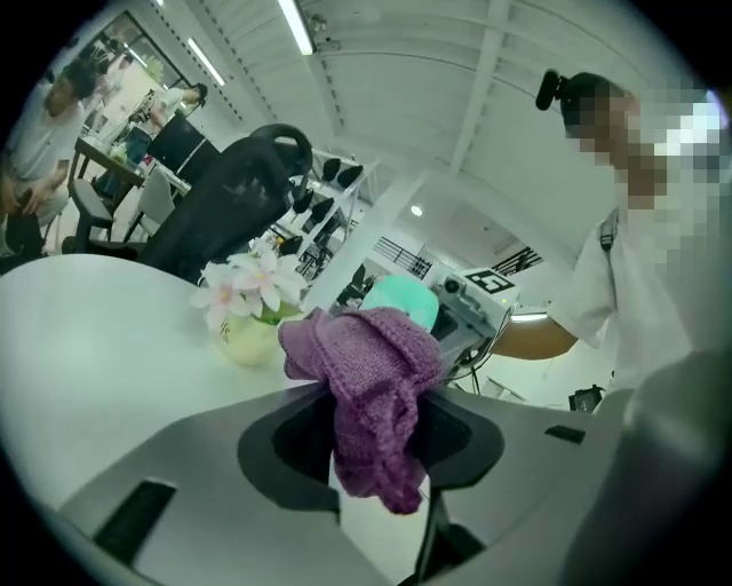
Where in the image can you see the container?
(403,301)

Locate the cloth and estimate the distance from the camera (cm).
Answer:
[372, 372], 7.9 cm

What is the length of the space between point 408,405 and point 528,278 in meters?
3.814

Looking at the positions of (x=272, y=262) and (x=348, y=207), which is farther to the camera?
(x=348, y=207)

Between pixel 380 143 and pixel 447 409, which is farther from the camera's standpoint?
pixel 380 143

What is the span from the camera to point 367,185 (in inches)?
65.42

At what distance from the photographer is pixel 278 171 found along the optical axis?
0.359 m

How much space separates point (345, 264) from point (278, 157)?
1453 millimetres

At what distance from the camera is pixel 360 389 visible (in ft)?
0.248

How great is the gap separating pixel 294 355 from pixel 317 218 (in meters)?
1.445

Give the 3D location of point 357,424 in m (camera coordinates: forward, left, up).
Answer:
(0.072, 0.005, -0.062)

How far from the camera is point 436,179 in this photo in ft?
6.151

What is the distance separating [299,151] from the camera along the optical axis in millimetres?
424

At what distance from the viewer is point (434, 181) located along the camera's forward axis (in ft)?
6.337

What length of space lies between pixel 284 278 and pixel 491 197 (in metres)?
2.504

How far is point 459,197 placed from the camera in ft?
6.241

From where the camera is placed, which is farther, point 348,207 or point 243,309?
point 348,207

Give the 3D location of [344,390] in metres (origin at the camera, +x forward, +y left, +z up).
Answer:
(0.075, 0.011, -0.045)

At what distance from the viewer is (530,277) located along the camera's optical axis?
2461mm
